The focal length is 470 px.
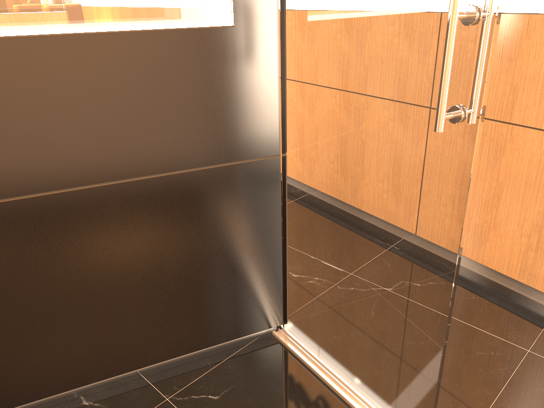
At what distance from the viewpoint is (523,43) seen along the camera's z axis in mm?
2231

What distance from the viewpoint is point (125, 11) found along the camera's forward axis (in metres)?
1.55

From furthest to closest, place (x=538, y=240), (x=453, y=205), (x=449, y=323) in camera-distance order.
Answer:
(x=538, y=240)
(x=449, y=323)
(x=453, y=205)

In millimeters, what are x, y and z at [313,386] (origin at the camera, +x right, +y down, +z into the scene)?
(180, 789, 2036)

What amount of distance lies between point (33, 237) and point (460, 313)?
2062mm

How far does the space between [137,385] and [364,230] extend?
1.22m

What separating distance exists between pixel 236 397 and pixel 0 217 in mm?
1158

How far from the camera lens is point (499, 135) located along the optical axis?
2.44m

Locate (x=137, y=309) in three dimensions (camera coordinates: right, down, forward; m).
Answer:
(-0.56, 0.44, 1.97)

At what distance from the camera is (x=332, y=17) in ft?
5.01

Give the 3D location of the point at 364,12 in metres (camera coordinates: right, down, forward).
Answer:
(0.28, -0.58, 1.42)

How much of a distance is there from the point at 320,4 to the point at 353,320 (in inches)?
45.7

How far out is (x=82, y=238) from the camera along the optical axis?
176cm

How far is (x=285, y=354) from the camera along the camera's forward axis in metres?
2.22

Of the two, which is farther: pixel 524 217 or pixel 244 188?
pixel 524 217

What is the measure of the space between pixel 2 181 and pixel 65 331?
651mm

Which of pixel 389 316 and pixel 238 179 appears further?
pixel 238 179

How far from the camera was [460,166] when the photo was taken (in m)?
1.27

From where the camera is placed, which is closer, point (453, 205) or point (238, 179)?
point (453, 205)

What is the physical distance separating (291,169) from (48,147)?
906 mm

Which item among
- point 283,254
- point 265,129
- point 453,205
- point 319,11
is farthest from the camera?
point 283,254

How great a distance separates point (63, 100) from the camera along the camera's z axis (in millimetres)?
1563

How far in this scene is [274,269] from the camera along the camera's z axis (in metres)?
2.19
